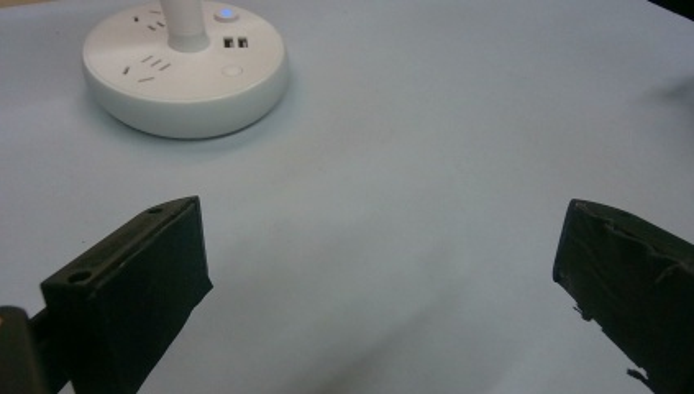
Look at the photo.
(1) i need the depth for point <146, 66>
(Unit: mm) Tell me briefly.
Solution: Point <146, 66> lies at roughly 197 mm from the camera.
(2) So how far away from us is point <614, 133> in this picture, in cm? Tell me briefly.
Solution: Looking through the camera, point <614, 133> is about 27.4 cm away.
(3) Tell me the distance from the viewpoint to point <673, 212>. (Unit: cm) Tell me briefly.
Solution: The camera is separated from point <673, 212> by 23.1 cm.
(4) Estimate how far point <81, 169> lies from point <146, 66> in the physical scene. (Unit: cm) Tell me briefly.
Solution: The distance separating point <146, 66> and point <81, 169> is roughly 6.6 cm.
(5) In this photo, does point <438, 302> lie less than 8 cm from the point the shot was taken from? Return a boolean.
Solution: false
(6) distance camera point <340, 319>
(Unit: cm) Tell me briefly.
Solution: In camera coordinates, point <340, 319> has a depth of 15.8 cm.
